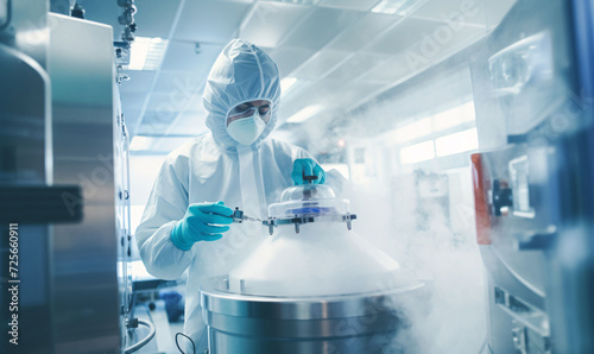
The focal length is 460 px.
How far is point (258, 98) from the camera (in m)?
1.662
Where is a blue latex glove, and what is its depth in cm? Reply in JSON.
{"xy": [201, 225], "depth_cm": 130.5}
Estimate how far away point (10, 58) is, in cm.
94.7
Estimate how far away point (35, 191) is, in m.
0.905
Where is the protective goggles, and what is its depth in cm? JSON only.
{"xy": [250, 111], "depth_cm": 166.9}
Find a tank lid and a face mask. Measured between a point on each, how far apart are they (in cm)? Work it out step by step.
Tank lid: at (308, 202), depth ≈ 112.7 cm
Face mask: at (246, 128), depth ≈ 162.7 cm
Difference in the image plane ≈ 30.8 cm
Depth difference = 162.7 - 112.7 = 50.0 cm
Straight-line distance = sqrt(difference in the image plane^2 + depth difference^2) = sqrt(30.8^2 + 50.0^2) = 58.7 cm
